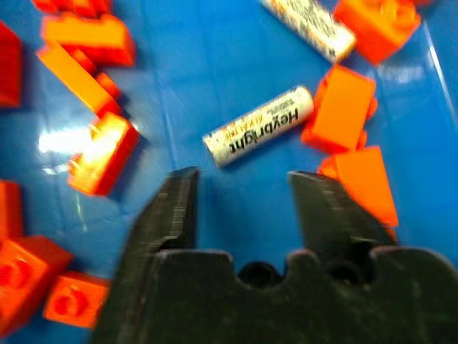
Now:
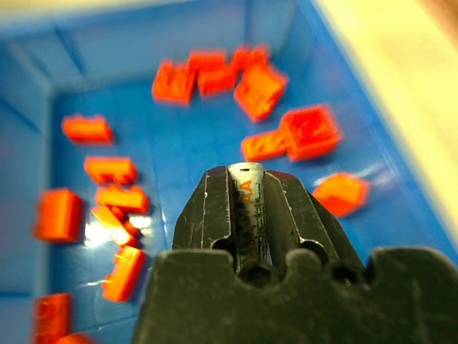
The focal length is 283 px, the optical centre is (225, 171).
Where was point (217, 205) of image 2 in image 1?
on the gripper
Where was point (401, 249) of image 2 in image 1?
on the gripper
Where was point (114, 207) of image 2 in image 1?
[76, 50]
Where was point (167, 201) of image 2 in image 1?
[165, 48]
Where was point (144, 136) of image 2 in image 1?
out of view
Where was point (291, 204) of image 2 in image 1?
on the gripper
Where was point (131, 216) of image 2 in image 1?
[108, 68]
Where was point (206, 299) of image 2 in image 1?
on the gripper
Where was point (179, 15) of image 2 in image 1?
out of view
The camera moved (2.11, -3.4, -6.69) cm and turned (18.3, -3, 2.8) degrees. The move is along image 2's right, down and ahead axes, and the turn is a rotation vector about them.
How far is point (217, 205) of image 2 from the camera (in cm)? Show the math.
In image 1: it moves with the camera, so can't triangulate
Depth by eye ~ 7.1 cm
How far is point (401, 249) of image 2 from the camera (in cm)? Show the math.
In image 1: it moves with the camera, so can't triangulate
Depth by eye ~ 6.1 cm
